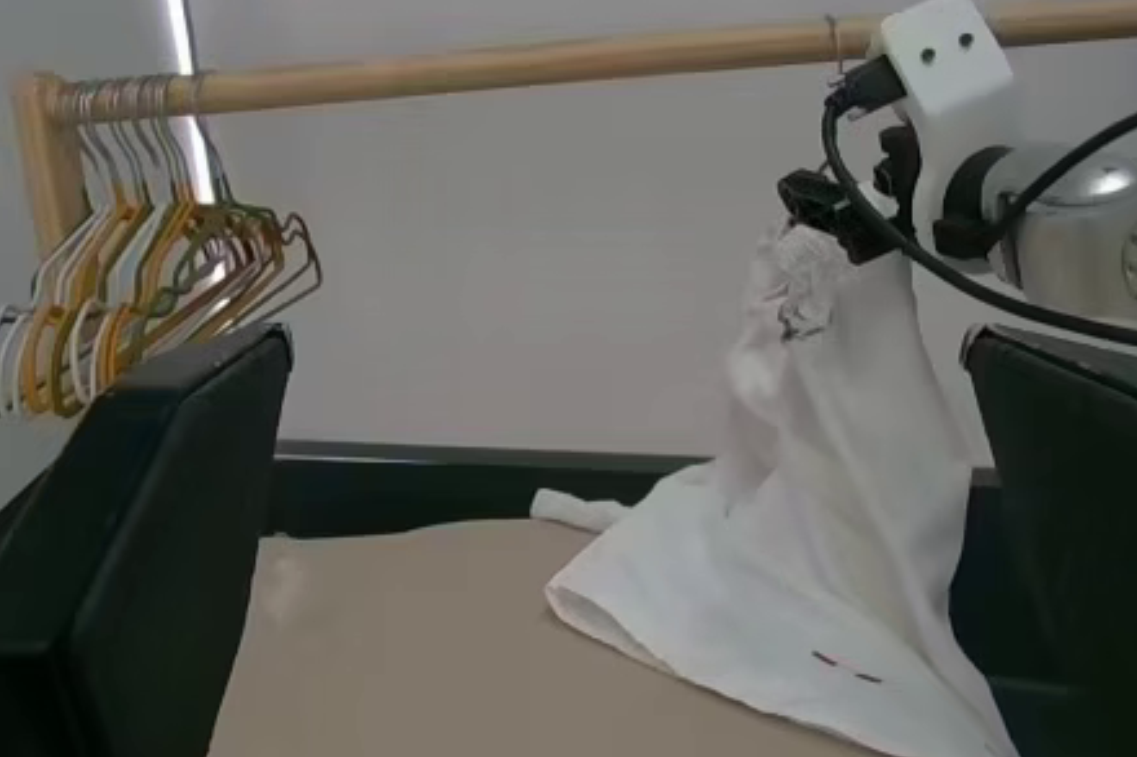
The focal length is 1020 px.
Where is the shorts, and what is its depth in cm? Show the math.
Position in the image: (820, 487)
Endpoints: (758, 708), (929, 363)
Size in the image = √((929 - 758)² + (708 - 363)²) = 385 px
Physical size ≈ 19.0 cm
Distance from the camera = focal length × physical size / size in the image = 1020 × 19.0 / 385 = 50.3 cm
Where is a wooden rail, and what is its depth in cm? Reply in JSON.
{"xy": [582, 63], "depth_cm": 68.1}
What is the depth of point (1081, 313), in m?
0.354
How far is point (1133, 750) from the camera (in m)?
0.076
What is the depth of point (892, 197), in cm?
43.6
